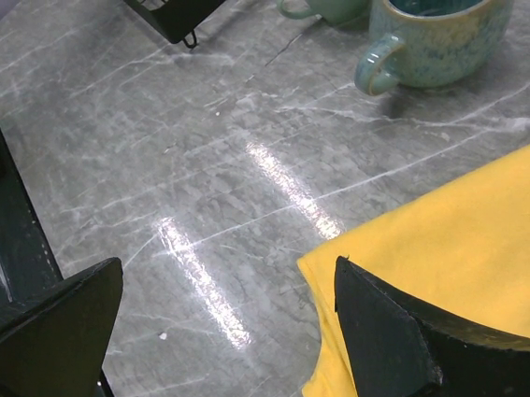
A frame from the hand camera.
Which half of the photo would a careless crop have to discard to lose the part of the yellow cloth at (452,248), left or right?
Right.
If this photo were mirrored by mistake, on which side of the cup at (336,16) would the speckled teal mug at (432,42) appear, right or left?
Left.
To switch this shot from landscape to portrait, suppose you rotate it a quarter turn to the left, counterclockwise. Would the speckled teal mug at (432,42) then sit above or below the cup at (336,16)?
Above.
